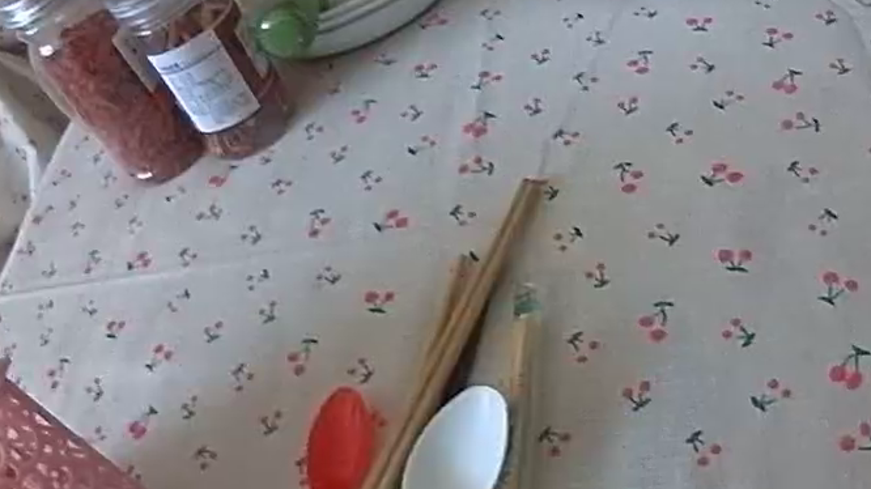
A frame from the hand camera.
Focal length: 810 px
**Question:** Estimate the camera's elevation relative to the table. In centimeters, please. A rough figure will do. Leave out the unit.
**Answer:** 25

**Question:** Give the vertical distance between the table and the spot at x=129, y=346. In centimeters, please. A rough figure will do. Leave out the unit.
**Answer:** 0

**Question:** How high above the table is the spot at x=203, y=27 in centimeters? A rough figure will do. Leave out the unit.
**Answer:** 8

